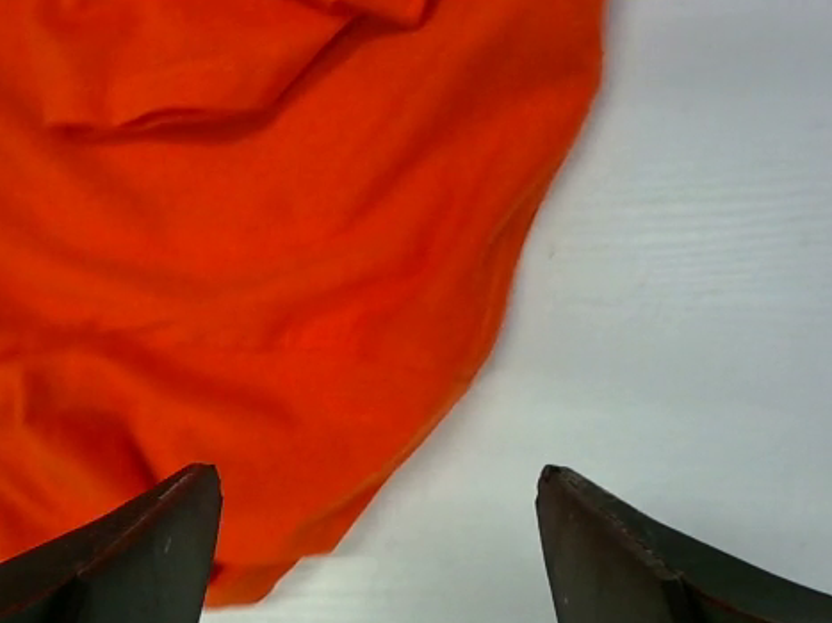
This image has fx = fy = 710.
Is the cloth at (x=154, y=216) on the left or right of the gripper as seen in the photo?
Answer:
Left
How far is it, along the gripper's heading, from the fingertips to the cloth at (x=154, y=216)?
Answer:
120 mm
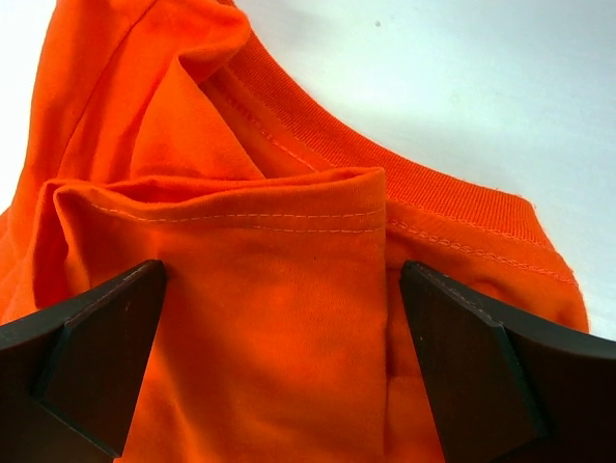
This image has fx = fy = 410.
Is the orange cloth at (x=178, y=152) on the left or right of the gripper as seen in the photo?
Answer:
Left
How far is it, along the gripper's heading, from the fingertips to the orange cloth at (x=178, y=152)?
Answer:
28 mm
